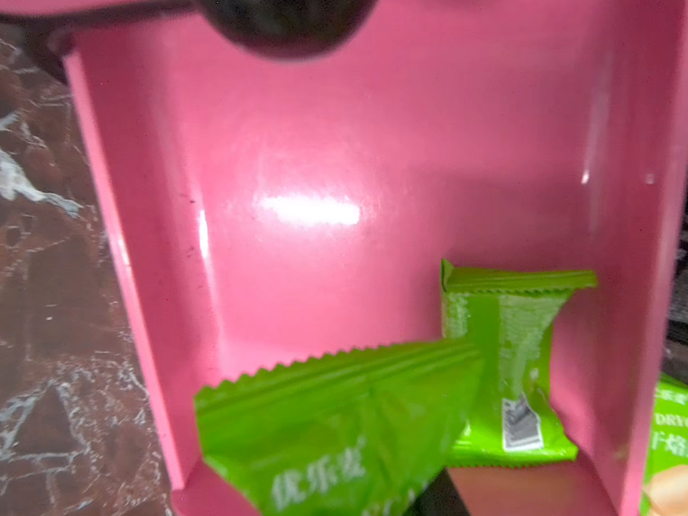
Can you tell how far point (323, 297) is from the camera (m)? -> Close to 0.159 m.
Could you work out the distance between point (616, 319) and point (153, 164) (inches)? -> Just about 6.7 in.
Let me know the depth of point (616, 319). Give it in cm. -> Depth: 11.9 cm.
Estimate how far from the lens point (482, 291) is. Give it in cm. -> The depth is 12.9 cm.
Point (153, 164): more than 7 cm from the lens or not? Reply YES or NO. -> YES
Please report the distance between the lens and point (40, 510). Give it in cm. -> Roughly 24.4 cm.
